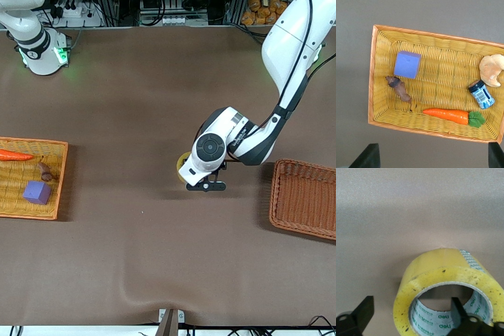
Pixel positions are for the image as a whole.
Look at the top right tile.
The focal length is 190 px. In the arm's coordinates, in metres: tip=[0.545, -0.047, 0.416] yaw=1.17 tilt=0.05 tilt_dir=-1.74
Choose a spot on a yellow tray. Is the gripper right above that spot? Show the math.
Yellow tray: pixel (383, 53)
Spot straight below the gripper: (448, 80)
Offset right in the image ≈ -0.186 m
Offset up in the image ≈ 0.085 m
Image right, in the arm's axes = (cos(yaw), sin(yaw)) = (cos(1.17), sin(1.17)) = (0.390, 0.921)
Image up, in the arm's axes = (-sin(yaw), cos(yaw)) = (-0.921, 0.390)
Move = offset right · image right + offset up · image up = -0.186 · (0.390, 0.921) + 0.085 · (-0.921, 0.390) = (-0.151, -0.138) m
Goal = tip + move = (0.545, -0.047) + (-0.151, -0.138) = (0.394, -0.185) m
Length of the move = √((-0.151)² + (-0.138)²) = 0.205 m
Lined up (within 0.02 m)? 0.205 ≥ 0.02, so no
